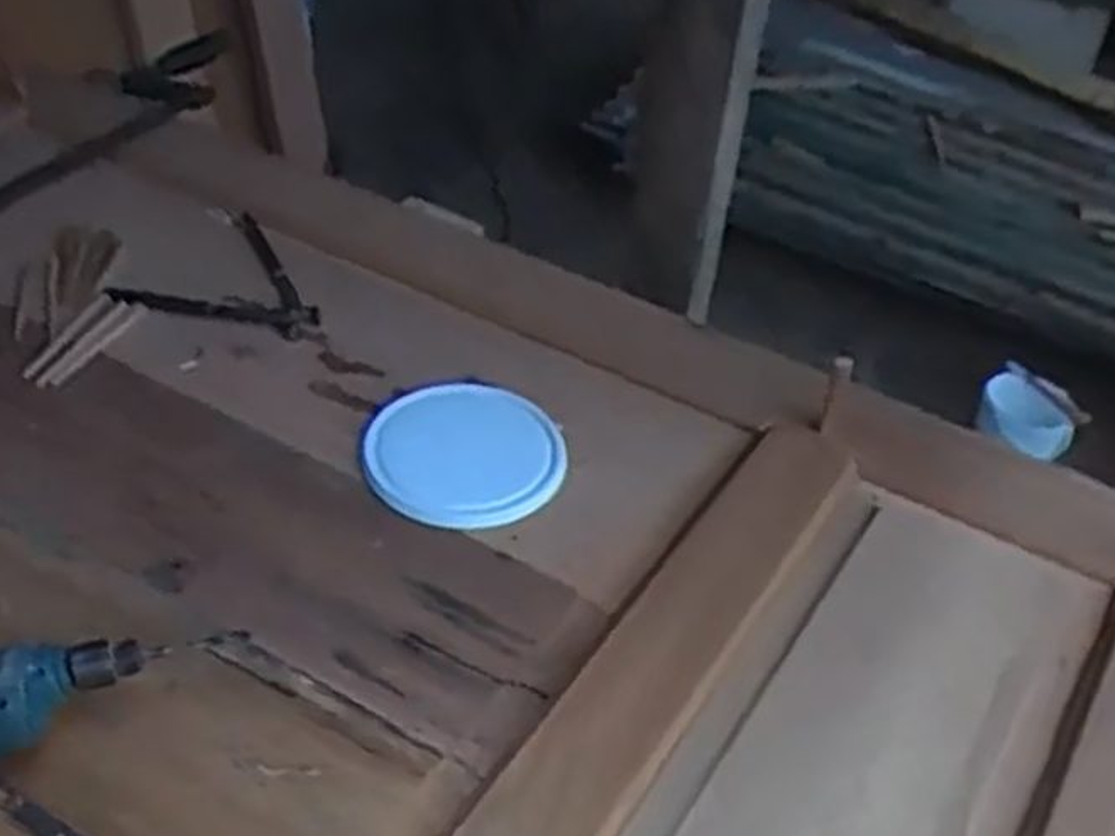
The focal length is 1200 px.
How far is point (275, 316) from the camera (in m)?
1.198
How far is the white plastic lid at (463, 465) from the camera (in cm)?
106.5
